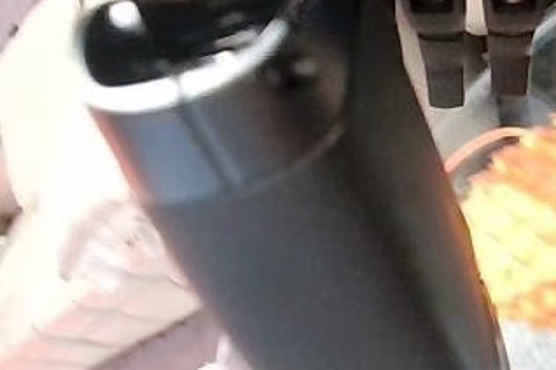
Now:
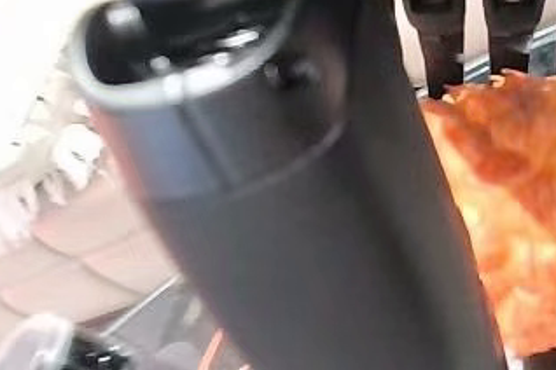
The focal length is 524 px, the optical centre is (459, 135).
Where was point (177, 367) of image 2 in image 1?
hidden
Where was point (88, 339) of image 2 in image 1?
hidden
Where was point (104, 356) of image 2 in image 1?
hidden
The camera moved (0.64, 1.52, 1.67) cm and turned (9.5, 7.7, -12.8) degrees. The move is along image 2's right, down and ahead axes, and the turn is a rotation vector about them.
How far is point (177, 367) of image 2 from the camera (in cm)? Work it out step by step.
Match in image 1: hidden, so can't triangulate
Estimated depth: about 30.1 cm
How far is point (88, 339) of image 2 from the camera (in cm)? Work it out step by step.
Match in image 1: hidden, so can't triangulate
Estimated depth: about 31.5 cm
